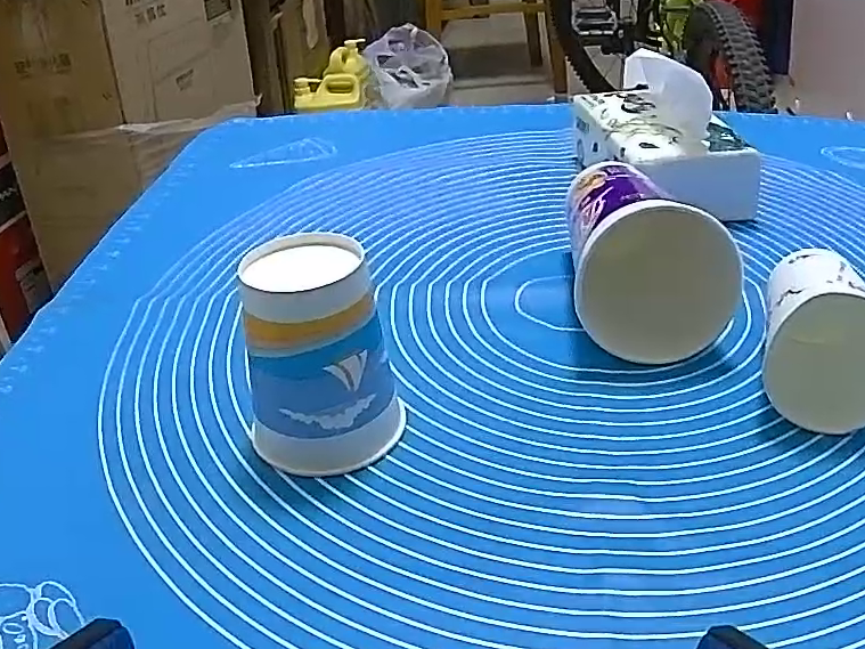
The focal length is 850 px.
Taking depth into account, what's the distance between the white paper cup located at (x=319, y=379) and the white tissue box located at (x=712, y=173)? A rough figure will do.
30 centimeters
How far is the white tissue box located at (x=712, y=173) from where the picture was taken? A rough figure will do.
49 centimeters
how long is the white paper cup located at (x=319, y=379)
A rough figure will do.
10 centimeters
Ignore everything else; how wide is the white paper cup located at (x=319, y=379)? A rough figure will do.
6 centimeters
In this picture, how far from the camera is the white paper cup located at (x=319, y=379)? A rough figure will do.
34 centimeters
